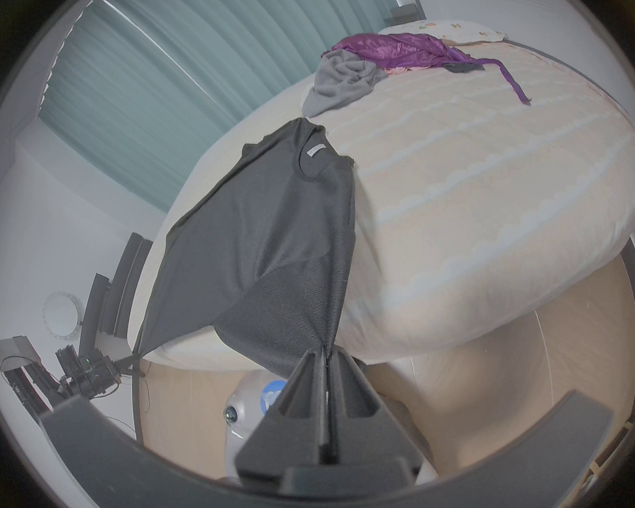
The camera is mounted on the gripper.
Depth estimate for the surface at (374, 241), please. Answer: about 16.3 cm
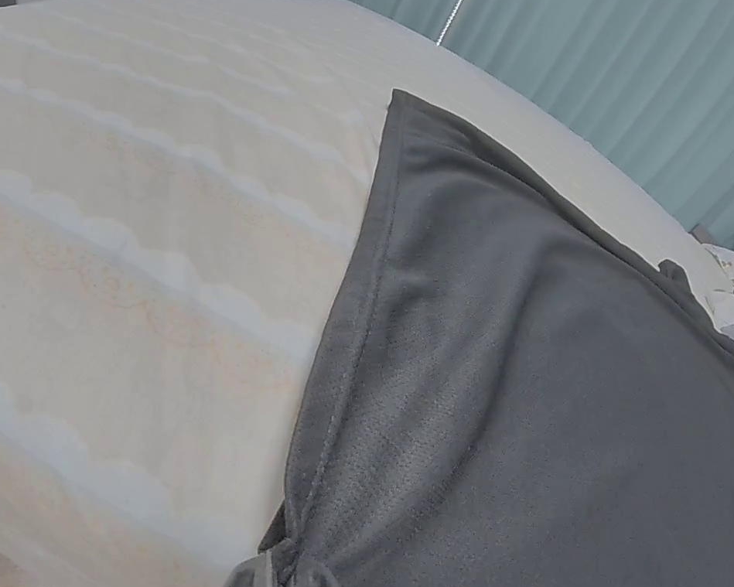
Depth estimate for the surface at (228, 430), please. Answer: about 11.5 cm
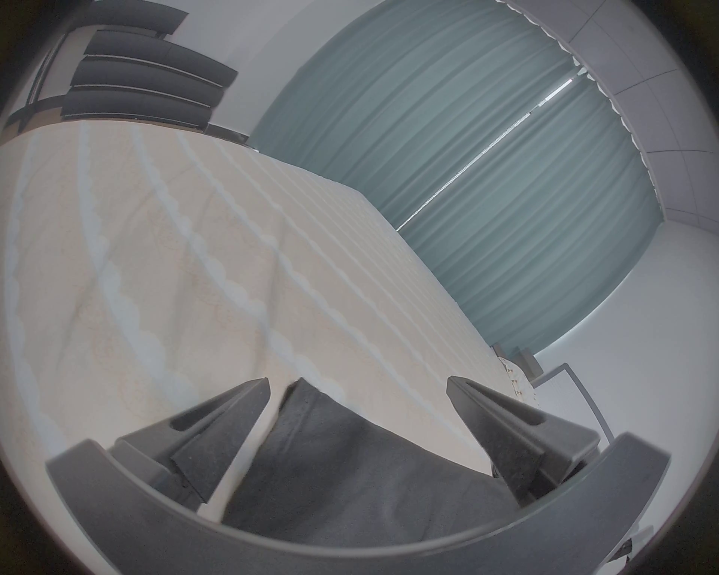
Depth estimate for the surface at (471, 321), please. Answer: about 145.3 cm
